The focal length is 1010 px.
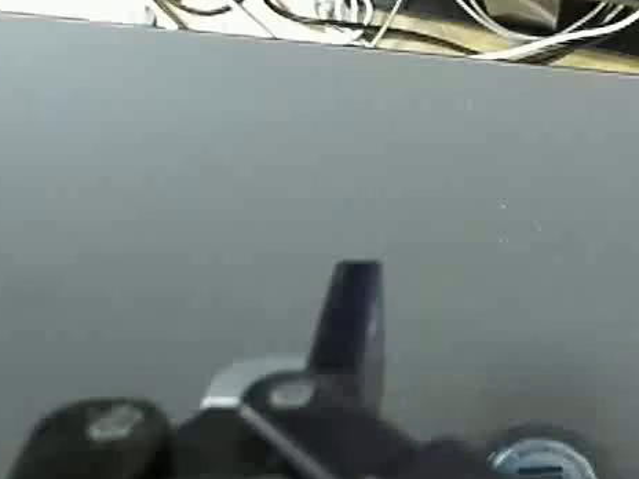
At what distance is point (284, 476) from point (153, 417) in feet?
0.053

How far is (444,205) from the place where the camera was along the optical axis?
516 millimetres

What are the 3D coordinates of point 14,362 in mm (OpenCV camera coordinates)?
(-159, 65, 571)

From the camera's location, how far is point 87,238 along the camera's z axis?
1.824ft

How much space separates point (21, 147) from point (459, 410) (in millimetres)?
268

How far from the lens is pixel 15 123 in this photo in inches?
21.93

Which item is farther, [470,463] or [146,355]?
[146,355]

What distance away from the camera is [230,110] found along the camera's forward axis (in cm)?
53.3

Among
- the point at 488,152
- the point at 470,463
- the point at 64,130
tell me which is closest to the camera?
the point at 470,463

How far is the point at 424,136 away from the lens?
51.4 cm

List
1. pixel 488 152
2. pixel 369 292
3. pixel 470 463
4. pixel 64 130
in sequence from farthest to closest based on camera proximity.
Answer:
pixel 64 130
pixel 488 152
pixel 369 292
pixel 470 463

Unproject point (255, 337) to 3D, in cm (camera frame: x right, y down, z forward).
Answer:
(-3.2, 5.1, 54.3)

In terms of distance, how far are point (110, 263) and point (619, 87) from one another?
28.0cm

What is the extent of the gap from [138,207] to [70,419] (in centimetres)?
44.2

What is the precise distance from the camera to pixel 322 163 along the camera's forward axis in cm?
52.6

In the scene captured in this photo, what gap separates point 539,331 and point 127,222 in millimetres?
222

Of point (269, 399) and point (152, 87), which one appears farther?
point (152, 87)

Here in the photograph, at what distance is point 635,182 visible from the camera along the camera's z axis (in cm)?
49.4

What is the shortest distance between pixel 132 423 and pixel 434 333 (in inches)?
16.51

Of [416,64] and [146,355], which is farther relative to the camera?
[146,355]

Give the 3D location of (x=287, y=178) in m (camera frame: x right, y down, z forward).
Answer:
(-0.016, -0.032, 0.531)

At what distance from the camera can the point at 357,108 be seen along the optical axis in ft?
1.705

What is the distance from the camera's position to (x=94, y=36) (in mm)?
544
